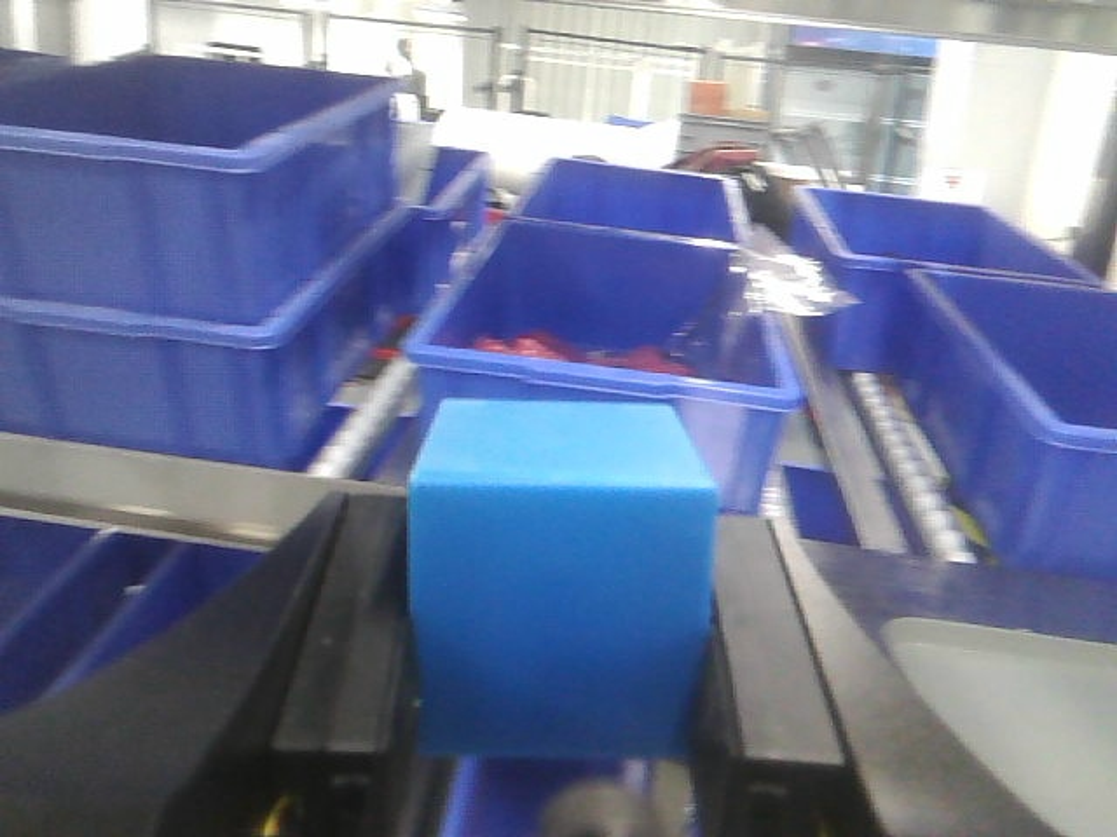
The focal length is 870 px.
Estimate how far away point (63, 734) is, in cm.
6.5
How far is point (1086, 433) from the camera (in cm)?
80.4
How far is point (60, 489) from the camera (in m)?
0.827
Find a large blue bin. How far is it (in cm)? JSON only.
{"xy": [603, 288], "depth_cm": 123.5}
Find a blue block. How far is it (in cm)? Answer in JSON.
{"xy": [564, 515], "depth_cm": 9.5}
